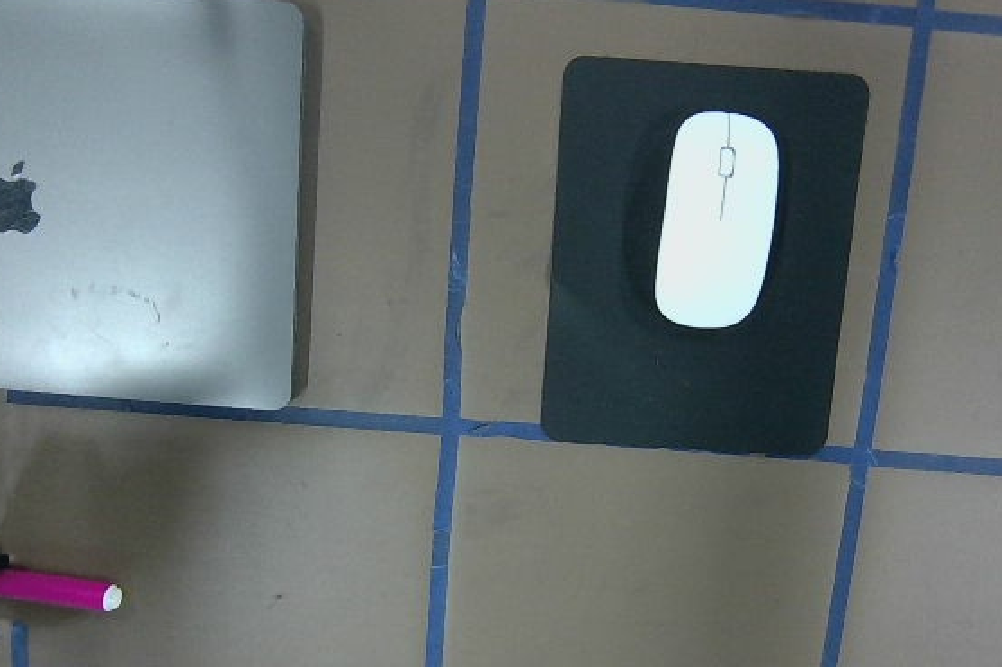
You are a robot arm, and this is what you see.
Verify: width of the white mouse > 4.4 cm? -> yes
How long is the white mouse please? Round it. -> 11 cm
What's the depth to the white mouse? Round it. -> 43 cm
